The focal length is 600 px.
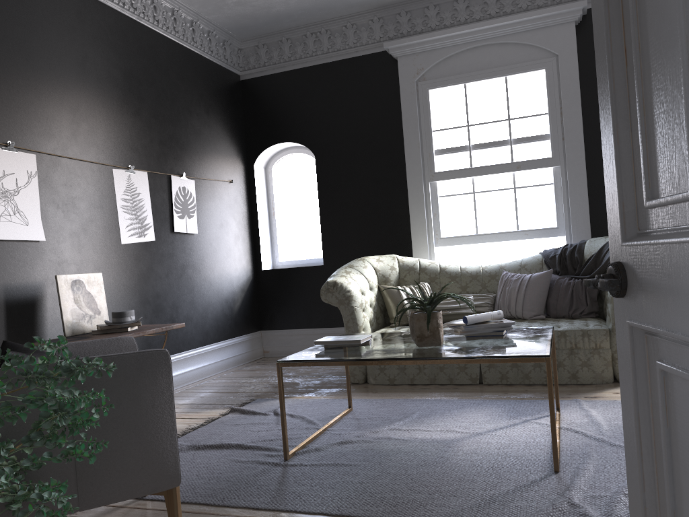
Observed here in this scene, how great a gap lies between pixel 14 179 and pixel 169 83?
228 cm

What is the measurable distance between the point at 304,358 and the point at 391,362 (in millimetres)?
517

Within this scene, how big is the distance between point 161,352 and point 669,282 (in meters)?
1.81

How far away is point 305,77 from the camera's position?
715 cm

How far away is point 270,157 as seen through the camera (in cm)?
766

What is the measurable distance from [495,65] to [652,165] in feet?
18.4

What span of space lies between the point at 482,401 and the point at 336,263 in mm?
3177

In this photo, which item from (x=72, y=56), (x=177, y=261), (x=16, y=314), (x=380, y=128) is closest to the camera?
(x=16, y=314)

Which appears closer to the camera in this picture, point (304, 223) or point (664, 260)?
point (664, 260)

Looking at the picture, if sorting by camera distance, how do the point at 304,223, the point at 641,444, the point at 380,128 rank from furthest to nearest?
the point at 304,223 > the point at 380,128 > the point at 641,444

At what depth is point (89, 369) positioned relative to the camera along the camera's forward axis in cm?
169

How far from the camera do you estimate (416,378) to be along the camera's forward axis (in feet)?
16.6

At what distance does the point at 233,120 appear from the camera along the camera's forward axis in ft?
23.7

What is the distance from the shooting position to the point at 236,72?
733 centimetres

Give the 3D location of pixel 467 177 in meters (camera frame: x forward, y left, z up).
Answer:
(6.42, -1.33, 1.00)

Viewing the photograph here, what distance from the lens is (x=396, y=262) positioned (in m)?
6.06

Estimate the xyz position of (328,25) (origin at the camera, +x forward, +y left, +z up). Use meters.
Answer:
(6.92, 0.18, 2.84)

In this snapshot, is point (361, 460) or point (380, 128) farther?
point (380, 128)

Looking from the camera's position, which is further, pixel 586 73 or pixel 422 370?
pixel 586 73

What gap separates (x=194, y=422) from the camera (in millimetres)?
4394

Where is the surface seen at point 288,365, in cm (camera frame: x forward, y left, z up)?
(329, 31, -52)

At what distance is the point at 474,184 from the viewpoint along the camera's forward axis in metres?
6.48

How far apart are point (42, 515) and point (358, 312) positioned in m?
3.85
